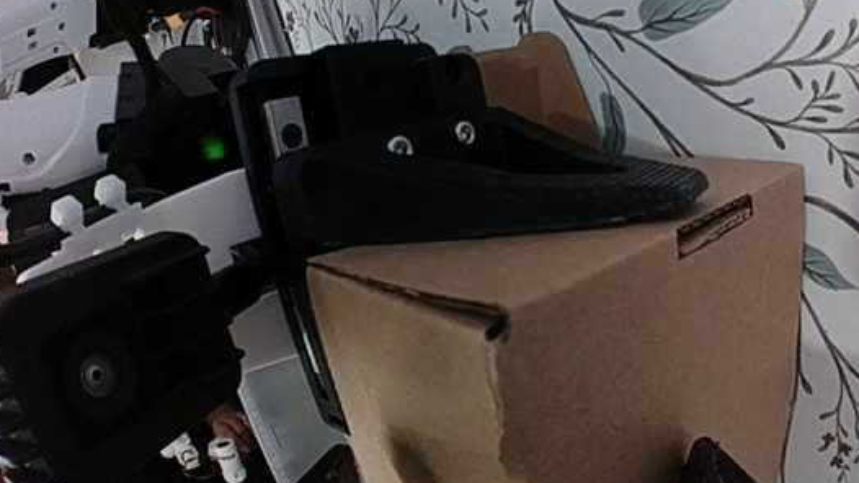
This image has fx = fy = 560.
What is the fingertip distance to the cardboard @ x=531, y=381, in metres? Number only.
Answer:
0.03
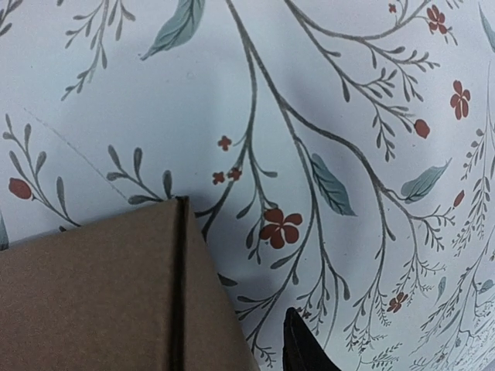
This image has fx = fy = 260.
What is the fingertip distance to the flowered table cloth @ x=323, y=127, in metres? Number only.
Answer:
0.07
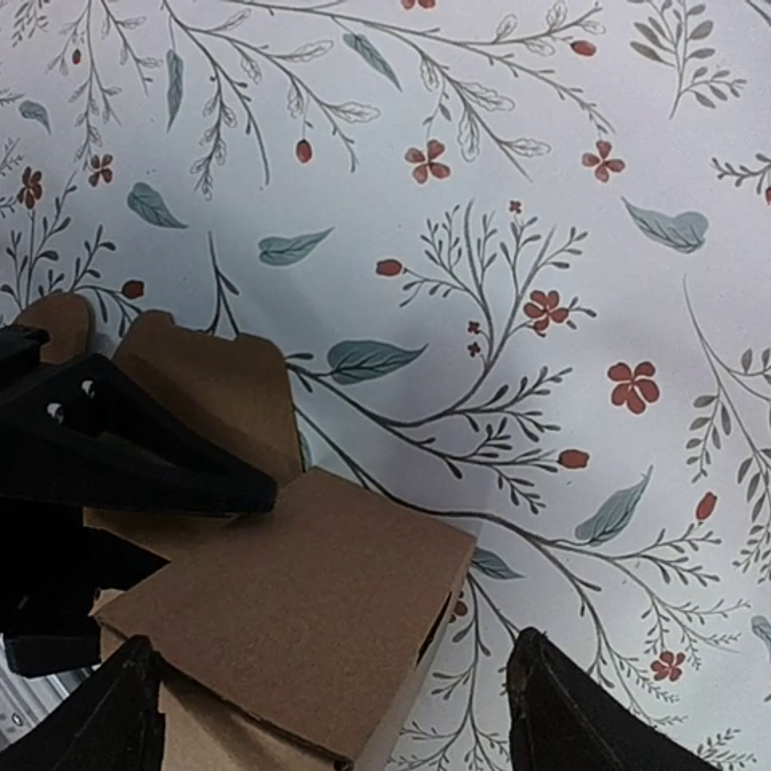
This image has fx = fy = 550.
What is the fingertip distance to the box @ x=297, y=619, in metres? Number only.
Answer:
0.02
